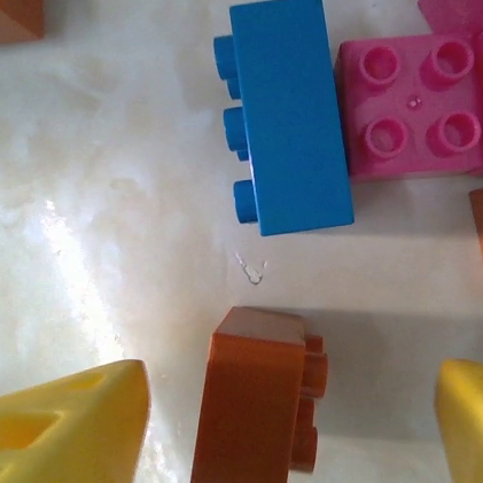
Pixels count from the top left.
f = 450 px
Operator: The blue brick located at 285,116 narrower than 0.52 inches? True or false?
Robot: false
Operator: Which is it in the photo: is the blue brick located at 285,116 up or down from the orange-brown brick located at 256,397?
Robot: up
